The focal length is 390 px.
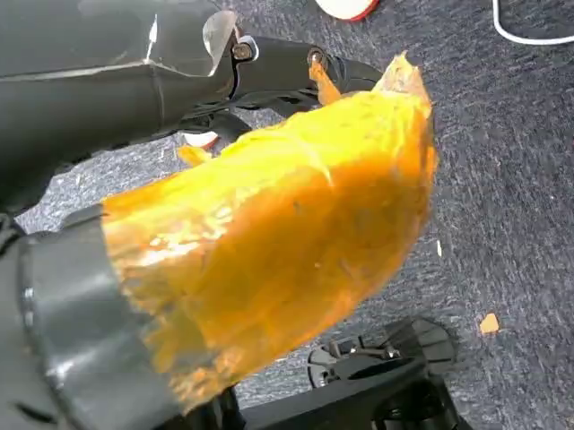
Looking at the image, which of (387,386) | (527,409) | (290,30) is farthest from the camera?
(290,30)

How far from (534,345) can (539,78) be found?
376mm

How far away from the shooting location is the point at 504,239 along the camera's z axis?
0.539 metres

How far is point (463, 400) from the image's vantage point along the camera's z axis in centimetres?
54.0

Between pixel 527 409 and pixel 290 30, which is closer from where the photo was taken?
pixel 527 409

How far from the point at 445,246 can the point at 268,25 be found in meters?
0.548

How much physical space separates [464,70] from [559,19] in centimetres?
13.7

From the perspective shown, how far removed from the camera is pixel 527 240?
0.526 m

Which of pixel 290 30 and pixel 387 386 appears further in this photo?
pixel 290 30

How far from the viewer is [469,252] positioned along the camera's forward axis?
559 mm

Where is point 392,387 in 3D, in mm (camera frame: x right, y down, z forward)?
(56, 92, 203)

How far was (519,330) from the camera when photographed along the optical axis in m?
0.519

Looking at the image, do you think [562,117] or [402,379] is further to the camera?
[562,117]

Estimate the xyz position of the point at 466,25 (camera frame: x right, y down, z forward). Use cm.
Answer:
(28.3, -29.9, 59.8)

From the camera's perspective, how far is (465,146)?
0.579 metres

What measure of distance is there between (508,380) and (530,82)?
424 millimetres

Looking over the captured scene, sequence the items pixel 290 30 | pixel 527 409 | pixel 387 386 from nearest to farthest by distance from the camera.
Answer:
1. pixel 387 386
2. pixel 527 409
3. pixel 290 30

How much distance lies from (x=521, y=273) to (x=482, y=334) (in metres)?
0.102

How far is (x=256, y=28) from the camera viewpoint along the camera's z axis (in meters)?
0.784

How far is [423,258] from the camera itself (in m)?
0.589

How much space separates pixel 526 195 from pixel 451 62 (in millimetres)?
238

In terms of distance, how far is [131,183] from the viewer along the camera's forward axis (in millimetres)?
907

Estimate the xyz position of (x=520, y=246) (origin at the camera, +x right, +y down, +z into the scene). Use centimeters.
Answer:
(32.7, 4.5, 52.9)
